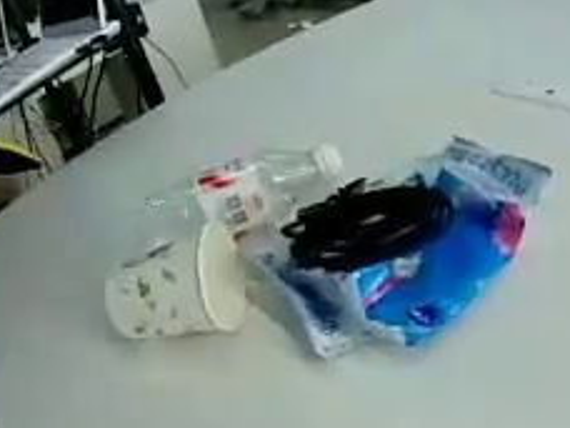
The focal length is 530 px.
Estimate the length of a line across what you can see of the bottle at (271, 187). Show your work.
Physical size ≈ 17.0 cm
Opposite edges: (142, 222), (343, 169)
Apparent size = √((343 − 142)² + (222 − 169)²) = 208 px
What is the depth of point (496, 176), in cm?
38.5
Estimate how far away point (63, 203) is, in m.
0.563
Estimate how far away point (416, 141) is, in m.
0.479
